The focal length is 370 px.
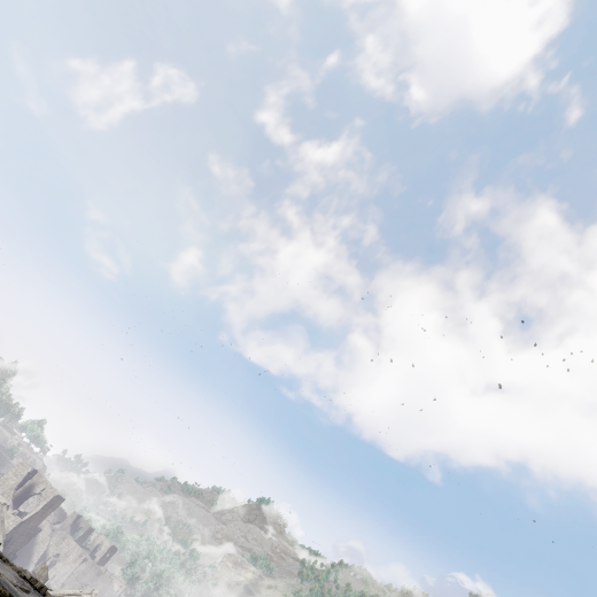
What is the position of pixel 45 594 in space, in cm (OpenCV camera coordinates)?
(-562, 652, 798)

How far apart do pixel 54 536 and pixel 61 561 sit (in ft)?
16.0

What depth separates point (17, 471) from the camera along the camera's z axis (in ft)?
150

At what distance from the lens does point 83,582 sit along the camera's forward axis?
2760 inches

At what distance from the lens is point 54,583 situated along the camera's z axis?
6890 centimetres

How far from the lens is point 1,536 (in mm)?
31146

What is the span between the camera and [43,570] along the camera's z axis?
9895 mm

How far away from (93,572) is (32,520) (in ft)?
123

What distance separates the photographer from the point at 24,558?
62772mm

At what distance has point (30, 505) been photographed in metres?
66.9

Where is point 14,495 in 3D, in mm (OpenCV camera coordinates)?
(-38442, 26470, 48509)

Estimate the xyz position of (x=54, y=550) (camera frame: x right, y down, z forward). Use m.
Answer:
(-48.49, 49.74, 71.51)

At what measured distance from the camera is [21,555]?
6287 cm

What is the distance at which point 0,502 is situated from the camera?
33972 mm
